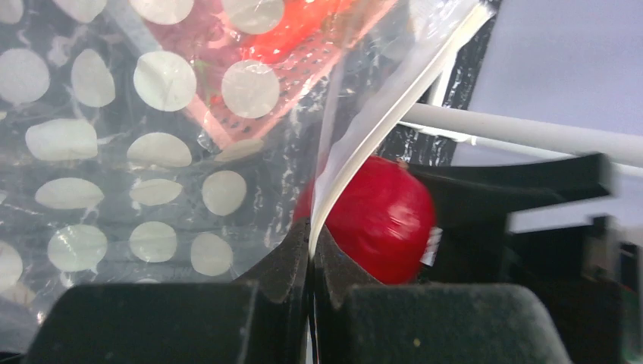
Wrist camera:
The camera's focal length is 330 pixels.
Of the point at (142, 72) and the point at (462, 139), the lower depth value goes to the point at (142, 72).
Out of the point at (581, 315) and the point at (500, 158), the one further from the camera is the point at (500, 158).
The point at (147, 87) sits 246 mm from the camera.
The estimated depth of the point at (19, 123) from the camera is 216 mm.
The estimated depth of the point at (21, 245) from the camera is 234 mm.
